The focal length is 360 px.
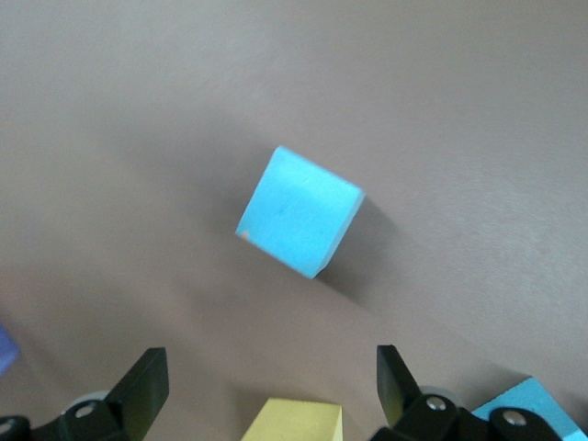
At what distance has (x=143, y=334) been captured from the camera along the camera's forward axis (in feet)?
1.02

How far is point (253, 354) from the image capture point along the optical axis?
0.940ft

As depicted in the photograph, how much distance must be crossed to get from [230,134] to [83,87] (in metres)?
0.15

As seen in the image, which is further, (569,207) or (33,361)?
(33,361)

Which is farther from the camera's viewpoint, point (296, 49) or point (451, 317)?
point (296, 49)

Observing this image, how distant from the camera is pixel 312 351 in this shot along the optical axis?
0.27 metres

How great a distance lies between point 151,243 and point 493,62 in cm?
29.6

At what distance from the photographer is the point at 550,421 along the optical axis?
0.653ft

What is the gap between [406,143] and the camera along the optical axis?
0.828 feet

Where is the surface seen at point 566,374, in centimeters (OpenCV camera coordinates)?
(17.7, 10.0, 23.1)

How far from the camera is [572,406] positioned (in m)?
0.23

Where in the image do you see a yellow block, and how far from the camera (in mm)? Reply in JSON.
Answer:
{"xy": [291, 421], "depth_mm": 250}

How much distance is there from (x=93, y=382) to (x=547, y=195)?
1.320ft

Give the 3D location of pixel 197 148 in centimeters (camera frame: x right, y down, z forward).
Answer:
(-8.2, -6.1, 29.4)

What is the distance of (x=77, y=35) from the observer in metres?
0.32

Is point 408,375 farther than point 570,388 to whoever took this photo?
No

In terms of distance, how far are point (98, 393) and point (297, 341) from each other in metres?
0.20

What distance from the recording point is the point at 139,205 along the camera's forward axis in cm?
30.9
